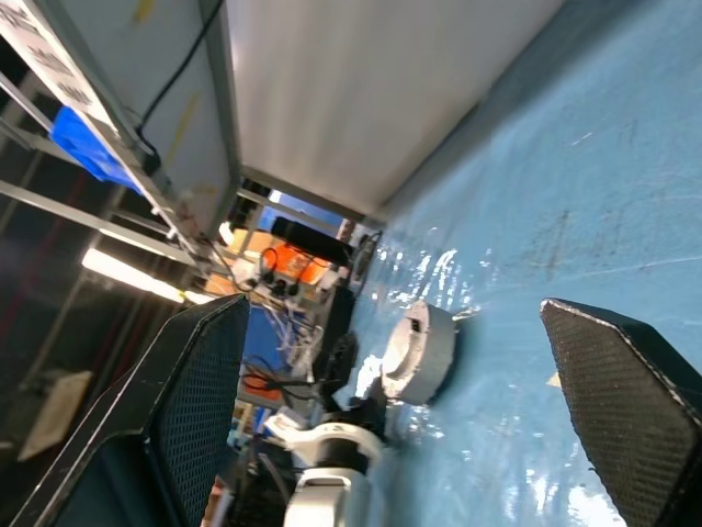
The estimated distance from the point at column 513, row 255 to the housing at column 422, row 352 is 0.11 m.
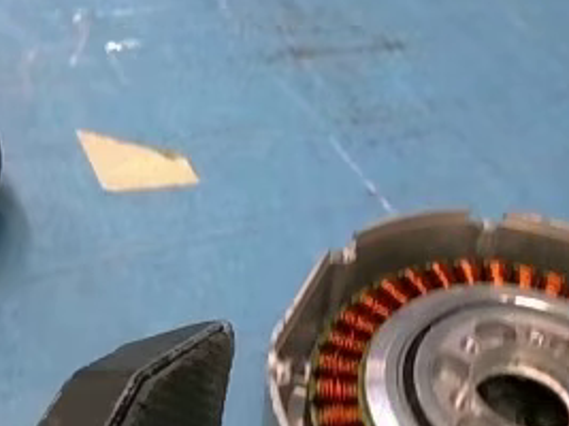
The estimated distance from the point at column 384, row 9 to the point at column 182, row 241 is 0.17 m.
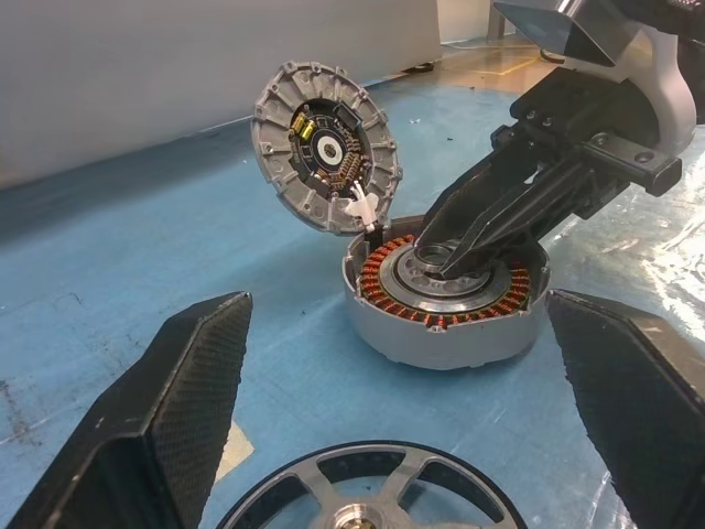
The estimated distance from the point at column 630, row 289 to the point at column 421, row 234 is 0.12 m.
